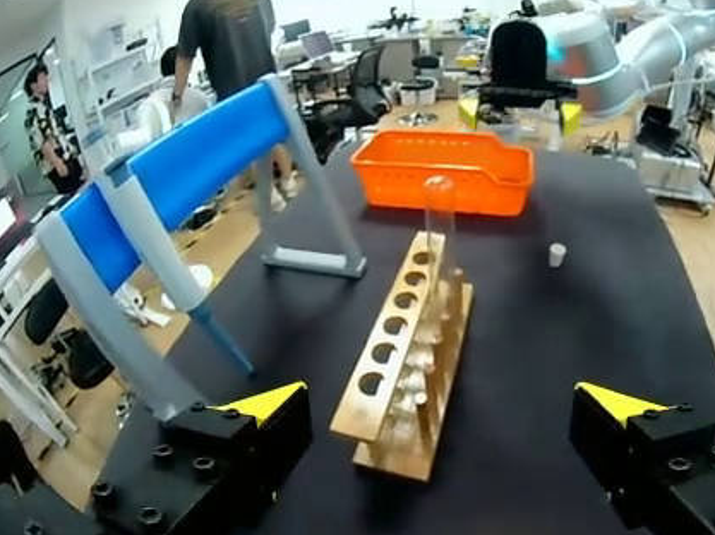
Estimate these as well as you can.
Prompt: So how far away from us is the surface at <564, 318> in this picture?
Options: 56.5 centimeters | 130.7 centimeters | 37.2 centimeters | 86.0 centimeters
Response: 37.2 centimeters

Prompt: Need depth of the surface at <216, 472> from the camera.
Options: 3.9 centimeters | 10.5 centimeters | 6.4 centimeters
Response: 6.4 centimeters

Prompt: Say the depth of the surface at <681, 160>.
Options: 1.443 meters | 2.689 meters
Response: 1.443 meters

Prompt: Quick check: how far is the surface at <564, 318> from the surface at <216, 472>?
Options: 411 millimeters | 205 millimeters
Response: 411 millimeters

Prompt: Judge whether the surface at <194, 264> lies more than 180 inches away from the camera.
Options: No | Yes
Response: No

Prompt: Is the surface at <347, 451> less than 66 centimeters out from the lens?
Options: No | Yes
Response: Yes

